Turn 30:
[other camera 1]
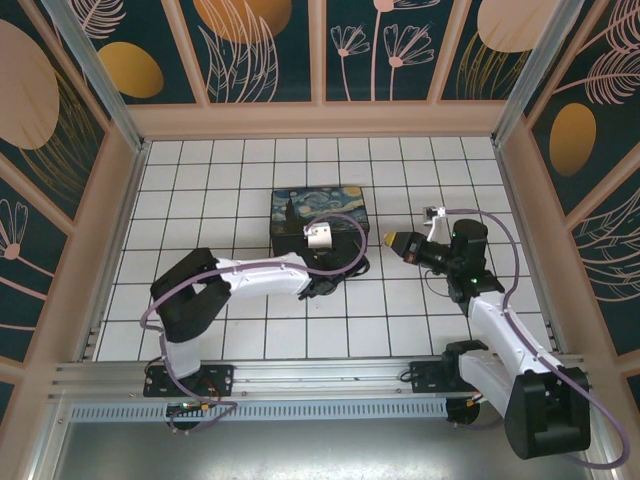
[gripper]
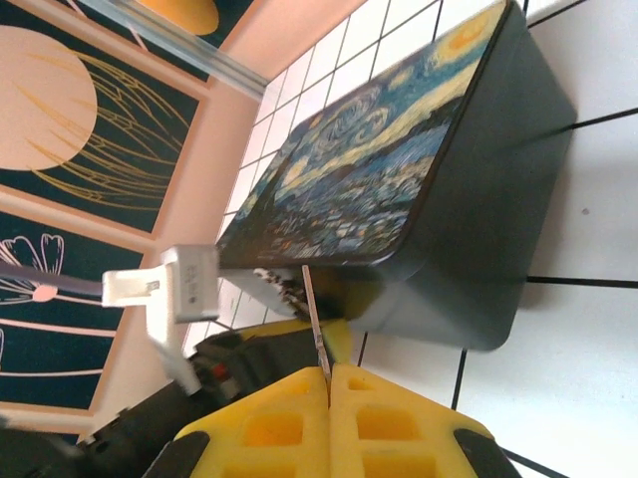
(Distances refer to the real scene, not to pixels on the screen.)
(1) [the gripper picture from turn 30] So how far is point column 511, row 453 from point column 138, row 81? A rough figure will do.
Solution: 86 cm
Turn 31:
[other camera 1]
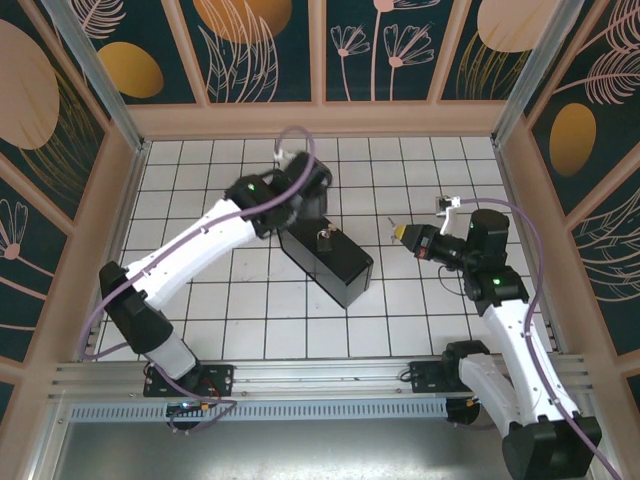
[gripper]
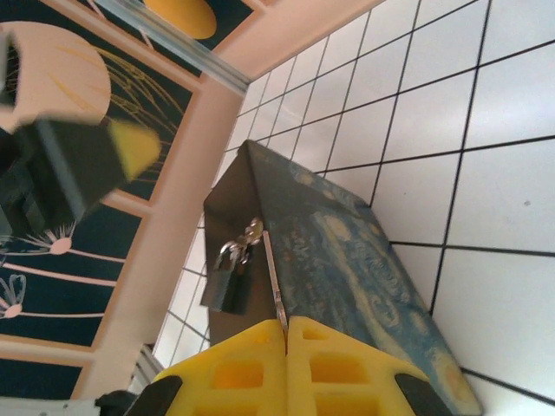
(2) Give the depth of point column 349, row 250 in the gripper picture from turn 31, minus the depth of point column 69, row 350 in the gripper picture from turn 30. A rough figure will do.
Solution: -43 cm
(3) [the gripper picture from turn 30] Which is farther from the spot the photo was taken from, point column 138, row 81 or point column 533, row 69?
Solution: Point column 138, row 81
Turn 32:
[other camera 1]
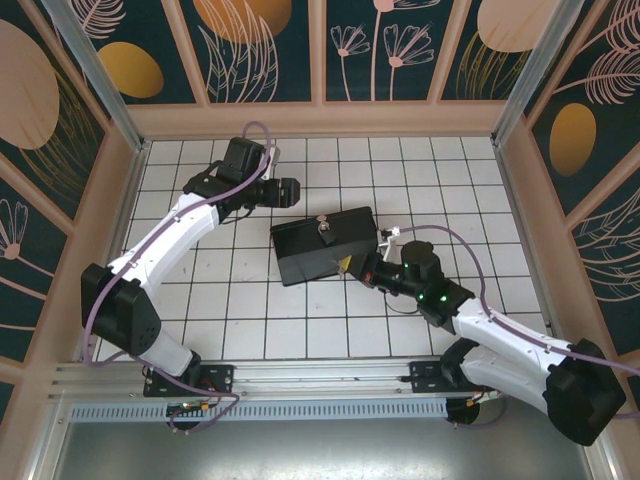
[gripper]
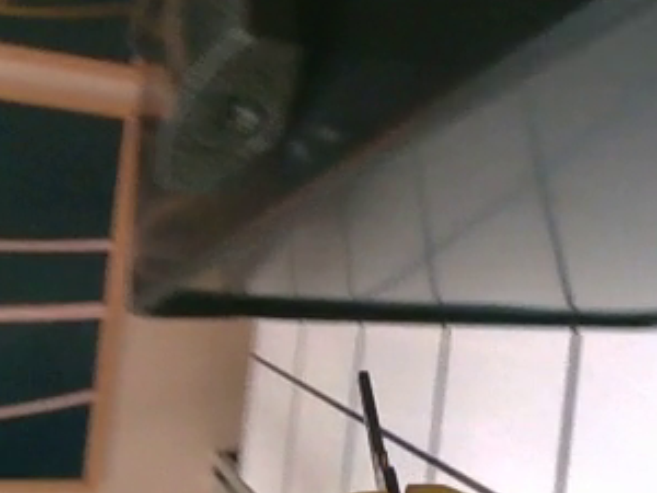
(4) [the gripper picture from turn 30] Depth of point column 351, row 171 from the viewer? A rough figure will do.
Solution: 23 cm
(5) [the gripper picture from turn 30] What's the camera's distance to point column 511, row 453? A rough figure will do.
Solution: 21 cm
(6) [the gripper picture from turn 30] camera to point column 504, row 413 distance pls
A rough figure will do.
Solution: 22 cm
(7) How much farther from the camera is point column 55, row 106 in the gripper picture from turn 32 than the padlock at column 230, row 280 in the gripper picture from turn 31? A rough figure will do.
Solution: 47 cm
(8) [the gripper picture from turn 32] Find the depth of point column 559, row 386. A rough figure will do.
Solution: 33 cm
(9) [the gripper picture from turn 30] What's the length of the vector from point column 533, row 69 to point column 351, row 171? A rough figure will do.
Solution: 11 cm
